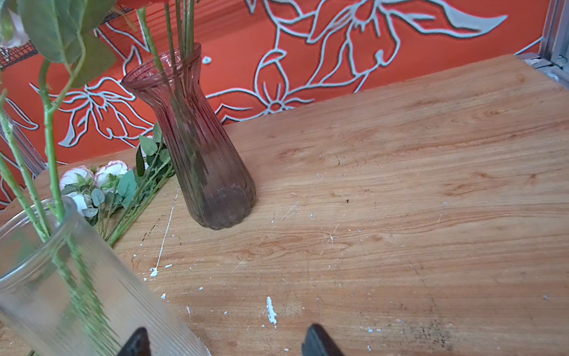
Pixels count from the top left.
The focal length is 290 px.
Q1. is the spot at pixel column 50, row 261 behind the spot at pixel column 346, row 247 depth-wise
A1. No.

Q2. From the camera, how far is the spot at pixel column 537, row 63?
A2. Around 55.5 cm.

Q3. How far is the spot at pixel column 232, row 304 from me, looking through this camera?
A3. Around 31.6 cm.

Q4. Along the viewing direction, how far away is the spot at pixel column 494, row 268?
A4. Around 29.7 cm.

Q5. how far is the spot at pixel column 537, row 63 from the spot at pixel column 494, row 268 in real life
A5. Around 41.8 cm.

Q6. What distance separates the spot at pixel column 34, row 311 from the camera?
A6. Around 13.4 cm.

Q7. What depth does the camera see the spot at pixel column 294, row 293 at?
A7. Around 31.3 cm.

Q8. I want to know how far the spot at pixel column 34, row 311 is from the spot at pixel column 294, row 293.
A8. Around 23.2 cm.

